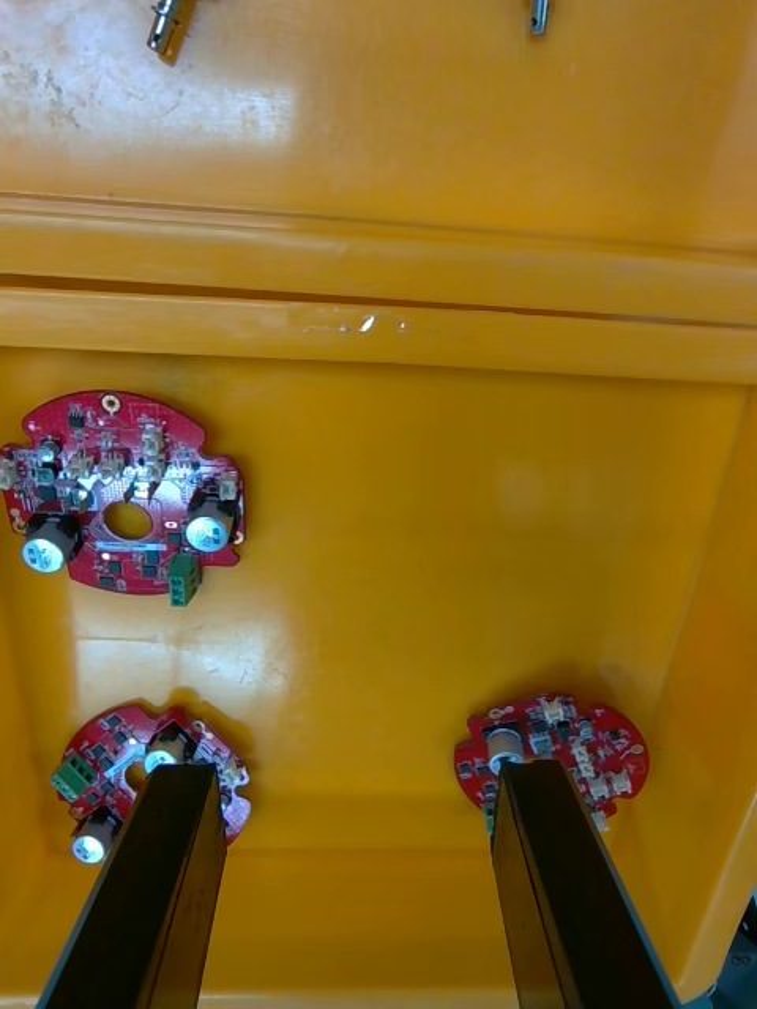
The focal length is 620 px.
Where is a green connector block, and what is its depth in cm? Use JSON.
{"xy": [182, 573], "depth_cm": 24.1}
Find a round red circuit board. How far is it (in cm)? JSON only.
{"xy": [101, 759], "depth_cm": 28.9}
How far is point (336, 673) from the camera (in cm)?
28.2
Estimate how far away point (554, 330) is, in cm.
16.5
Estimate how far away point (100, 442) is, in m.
0.223
